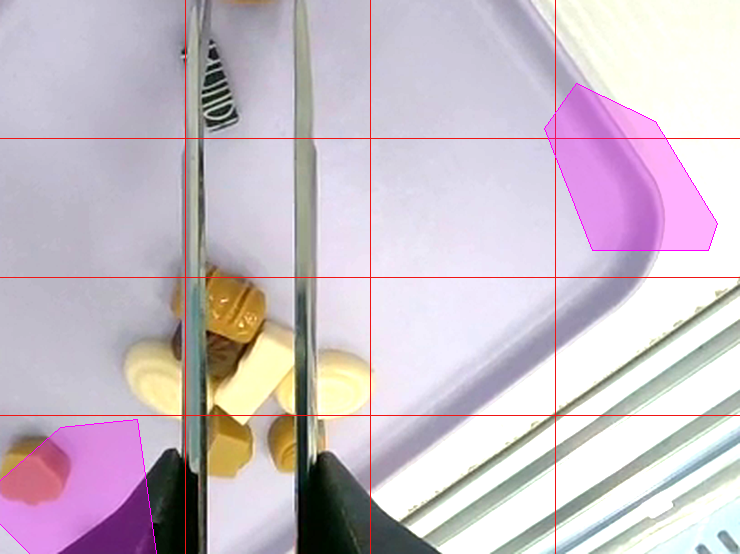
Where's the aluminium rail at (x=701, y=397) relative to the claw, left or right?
Right

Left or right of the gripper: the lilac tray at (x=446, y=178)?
Right

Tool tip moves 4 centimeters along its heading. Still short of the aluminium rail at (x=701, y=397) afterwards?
Yes

